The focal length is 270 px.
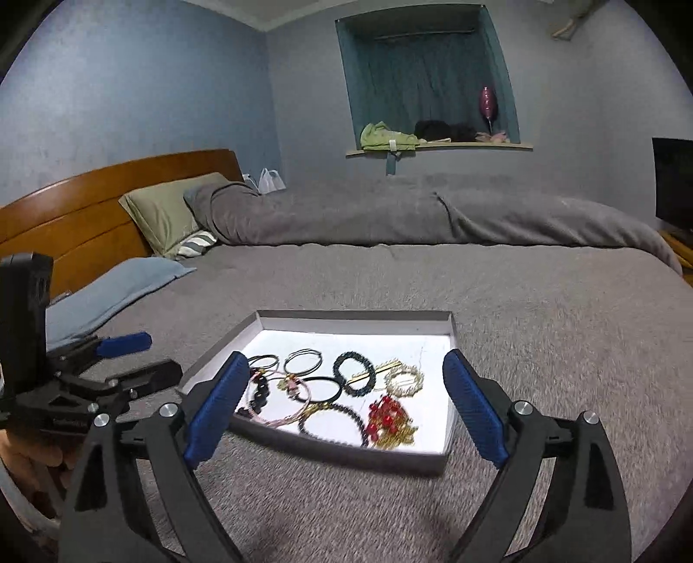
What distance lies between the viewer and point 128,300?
1.944ft

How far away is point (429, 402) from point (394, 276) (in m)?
0.316

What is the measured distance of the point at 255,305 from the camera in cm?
49.3

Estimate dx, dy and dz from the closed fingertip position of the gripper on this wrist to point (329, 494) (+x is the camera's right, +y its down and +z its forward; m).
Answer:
(-0.011, 0.119, 0.021)

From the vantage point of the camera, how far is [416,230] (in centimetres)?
67.3

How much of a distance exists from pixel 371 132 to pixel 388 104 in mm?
609

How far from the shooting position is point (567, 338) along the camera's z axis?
238 millimetres

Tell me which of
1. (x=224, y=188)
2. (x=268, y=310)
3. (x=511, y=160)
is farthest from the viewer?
(x=511, y=160)

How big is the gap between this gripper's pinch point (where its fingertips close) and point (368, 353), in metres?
0.190

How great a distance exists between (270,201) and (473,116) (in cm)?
226.1

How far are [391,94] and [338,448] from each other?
294.0 centimetres

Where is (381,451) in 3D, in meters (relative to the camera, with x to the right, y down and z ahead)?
(0.025, 0.113, 0.153)

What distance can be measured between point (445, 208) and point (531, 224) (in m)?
0.237

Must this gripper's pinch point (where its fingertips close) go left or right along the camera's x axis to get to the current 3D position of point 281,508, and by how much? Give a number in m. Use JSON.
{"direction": "left", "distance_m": 0.047}

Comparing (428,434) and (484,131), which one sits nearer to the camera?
(428,434)

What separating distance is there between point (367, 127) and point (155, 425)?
8.061ft

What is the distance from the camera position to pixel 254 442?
20.5 centimetres

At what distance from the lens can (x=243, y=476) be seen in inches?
6.67

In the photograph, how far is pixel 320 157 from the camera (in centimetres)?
221.3

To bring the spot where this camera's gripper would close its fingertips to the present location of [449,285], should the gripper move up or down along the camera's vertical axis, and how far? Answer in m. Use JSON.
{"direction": "up", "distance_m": 0.033}

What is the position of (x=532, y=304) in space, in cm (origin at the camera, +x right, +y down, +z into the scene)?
(28.4, 3.2, 32.7)

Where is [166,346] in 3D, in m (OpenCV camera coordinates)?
(-0.315, 0.112, 0.388)

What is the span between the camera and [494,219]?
0.580 meters

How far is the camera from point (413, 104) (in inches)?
86.50

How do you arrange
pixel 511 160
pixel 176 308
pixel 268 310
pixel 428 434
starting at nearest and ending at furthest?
pixel 428 434, pixel 268 310, pixel 176 308, pixel 511 160

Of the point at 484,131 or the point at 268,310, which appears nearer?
the point at 268,310
